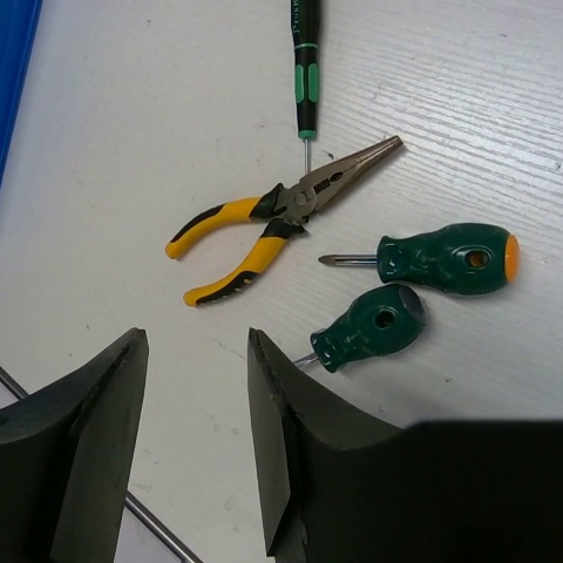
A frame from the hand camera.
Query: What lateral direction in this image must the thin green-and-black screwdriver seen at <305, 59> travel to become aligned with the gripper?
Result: left
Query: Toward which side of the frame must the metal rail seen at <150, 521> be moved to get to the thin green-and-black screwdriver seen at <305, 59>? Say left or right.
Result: right
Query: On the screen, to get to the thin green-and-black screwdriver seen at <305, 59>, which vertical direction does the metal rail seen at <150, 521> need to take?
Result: up
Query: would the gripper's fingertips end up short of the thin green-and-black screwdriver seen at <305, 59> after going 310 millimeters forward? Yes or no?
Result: no
